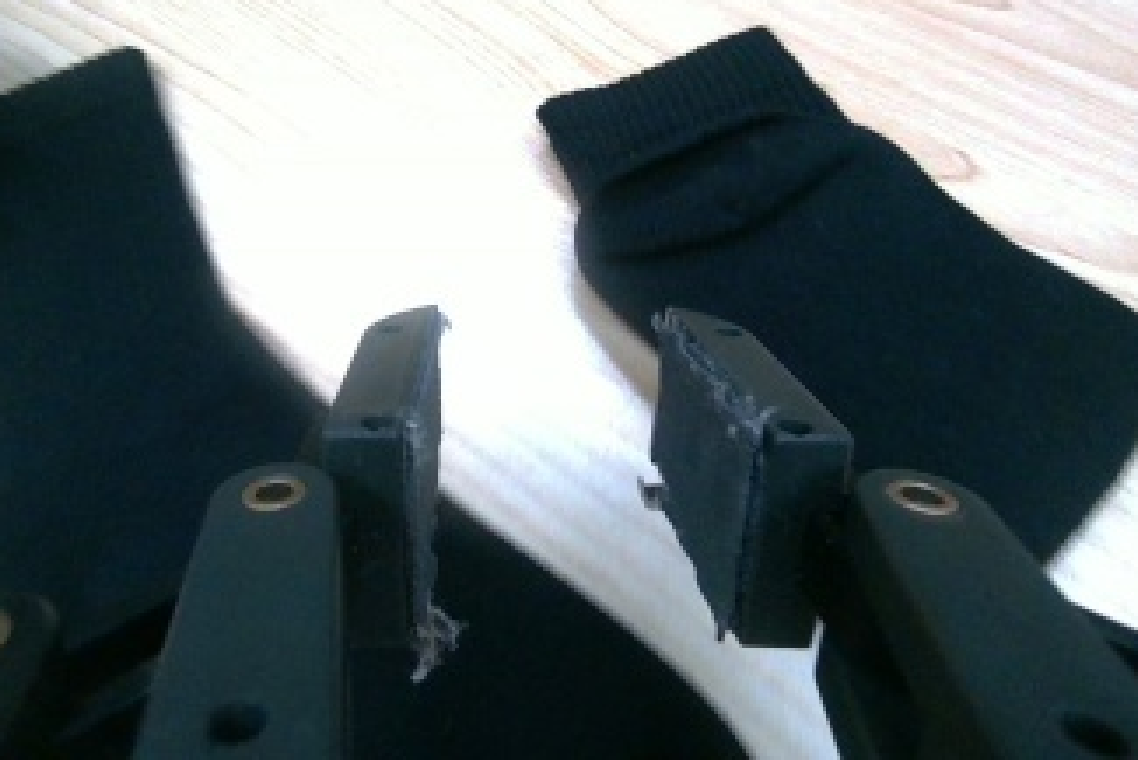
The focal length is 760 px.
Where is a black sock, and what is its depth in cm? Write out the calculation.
Position in the image: (768, 222)
Opposite edges: (585, 92), (1106, 489)
Apparent size = sqrt((1106 - 585)^2 + (489 - 92)^2) = 655 px
Physical size ≈ 13.7 cm
Distance from the camera = focal length * physical size / apparent size = 760 * 13.7 / 655 = 15.9 cm
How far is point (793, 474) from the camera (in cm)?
7.4
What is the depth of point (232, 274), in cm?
18.5
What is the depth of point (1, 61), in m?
0.223
